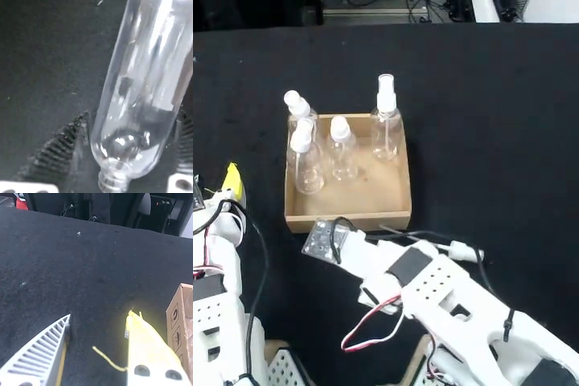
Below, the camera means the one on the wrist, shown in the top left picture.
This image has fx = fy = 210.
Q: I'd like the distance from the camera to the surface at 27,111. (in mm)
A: 133 millimeters
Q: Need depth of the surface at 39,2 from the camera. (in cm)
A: 11.4 centimeters
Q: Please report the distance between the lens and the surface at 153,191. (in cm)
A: 15.3 centimeters
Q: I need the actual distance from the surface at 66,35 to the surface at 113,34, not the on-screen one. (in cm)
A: 2.7 centimeters
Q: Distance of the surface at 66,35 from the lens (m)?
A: 0.119 meters
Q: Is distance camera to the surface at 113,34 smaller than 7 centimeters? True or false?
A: false
